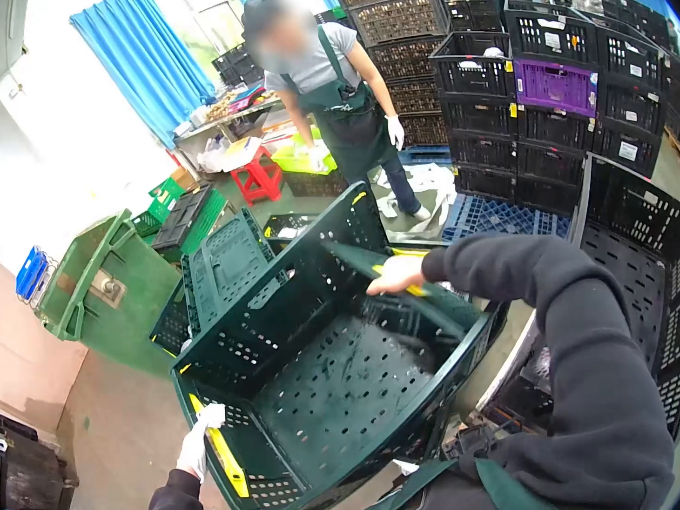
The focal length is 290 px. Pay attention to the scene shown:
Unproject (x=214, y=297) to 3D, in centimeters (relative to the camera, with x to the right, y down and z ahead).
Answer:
(-43.9, 15.0, 92.8)

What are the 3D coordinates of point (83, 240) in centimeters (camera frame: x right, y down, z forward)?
(-167.9, -10.7, 131.6)

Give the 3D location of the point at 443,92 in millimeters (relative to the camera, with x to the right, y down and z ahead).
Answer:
(486, -733, 1090)

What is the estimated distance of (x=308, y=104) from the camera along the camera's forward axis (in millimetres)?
1073

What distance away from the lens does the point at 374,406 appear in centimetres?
57.9

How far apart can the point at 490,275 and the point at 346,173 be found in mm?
1236

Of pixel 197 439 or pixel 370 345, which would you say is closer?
pixel 197 439

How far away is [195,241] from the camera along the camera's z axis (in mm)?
1725

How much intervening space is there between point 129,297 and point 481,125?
1892 mm

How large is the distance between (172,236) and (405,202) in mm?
1468

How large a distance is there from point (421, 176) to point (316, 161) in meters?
0.901

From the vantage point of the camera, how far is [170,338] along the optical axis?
3.496 ft

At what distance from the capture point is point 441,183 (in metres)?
1.766

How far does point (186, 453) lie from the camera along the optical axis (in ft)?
1.068

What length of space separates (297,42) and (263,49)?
162 mm

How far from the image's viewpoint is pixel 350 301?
2.504 feet

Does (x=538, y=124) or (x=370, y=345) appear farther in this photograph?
(x=538, y=124)

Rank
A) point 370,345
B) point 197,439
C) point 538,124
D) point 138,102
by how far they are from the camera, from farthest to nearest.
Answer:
point 138,102 > point 538,124 > point 370,345 > point 197,439

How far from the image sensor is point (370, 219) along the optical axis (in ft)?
2.229

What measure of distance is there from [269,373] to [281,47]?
119.5 cm

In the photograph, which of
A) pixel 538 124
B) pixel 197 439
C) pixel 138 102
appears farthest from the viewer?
pixel 138 102

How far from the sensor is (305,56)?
2.988 ft
